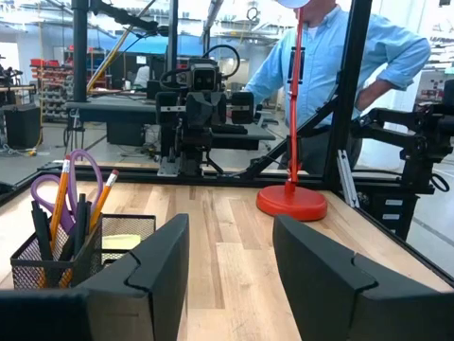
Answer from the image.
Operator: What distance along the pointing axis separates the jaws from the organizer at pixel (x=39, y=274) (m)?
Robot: The axial distance from the jaws to the organizer at pixel (x=39, y=274) is 0.14 m.
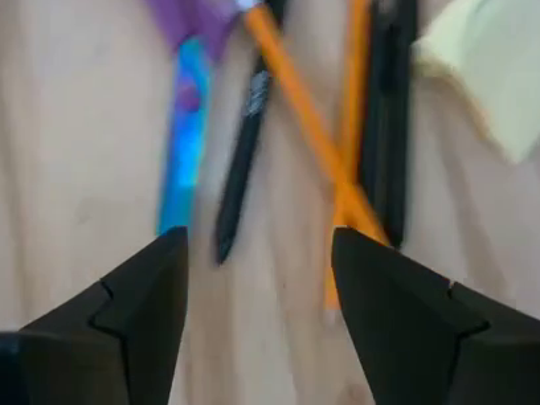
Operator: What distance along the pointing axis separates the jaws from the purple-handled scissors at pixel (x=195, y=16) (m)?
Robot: The axial distance from the jaws to the purple-handled scissors at pixel (x=195, y=16) is 0.12 m.
